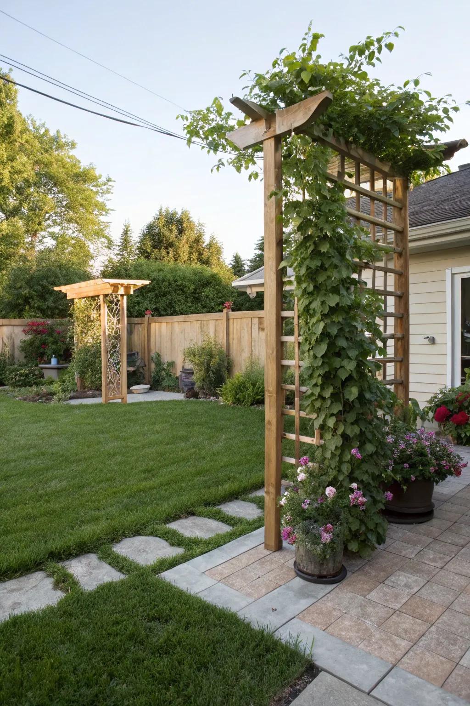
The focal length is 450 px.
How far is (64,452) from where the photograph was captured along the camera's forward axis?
4531mm

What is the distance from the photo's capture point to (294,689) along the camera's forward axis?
5.08 ft

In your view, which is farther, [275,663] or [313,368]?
[313,368]

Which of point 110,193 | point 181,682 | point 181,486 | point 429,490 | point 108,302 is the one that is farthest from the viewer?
point 110,193

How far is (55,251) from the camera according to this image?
18094 mm

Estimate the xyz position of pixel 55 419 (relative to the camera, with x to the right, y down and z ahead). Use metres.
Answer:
(-2.49, 0.92, 6.24)

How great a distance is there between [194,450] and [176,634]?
2.78m

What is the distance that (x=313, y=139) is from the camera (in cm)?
254

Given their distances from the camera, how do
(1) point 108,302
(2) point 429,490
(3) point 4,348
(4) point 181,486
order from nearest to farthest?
(2) point 429,490 → (4) point 181,486 → (1) point 108,302 → (3) point 4,348

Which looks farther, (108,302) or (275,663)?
(108,302)

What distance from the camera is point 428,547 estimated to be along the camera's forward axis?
102 inches

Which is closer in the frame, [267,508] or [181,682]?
[181,682]

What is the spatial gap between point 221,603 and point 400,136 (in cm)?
298

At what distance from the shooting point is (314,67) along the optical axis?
91.9 inches

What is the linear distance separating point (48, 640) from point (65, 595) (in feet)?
1.06

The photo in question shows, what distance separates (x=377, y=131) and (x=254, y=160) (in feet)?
3.21

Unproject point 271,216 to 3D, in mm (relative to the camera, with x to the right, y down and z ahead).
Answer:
(204, -765, 2518)

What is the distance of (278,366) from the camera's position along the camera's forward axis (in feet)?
8.41

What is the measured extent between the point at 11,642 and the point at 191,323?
747cm

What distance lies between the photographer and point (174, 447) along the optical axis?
4.67 metres

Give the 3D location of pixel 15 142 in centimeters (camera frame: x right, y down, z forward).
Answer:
(-820, -786, 1681)

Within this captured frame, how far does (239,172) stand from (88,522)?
2.76 metres

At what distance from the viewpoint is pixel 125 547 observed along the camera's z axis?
2.58 metres
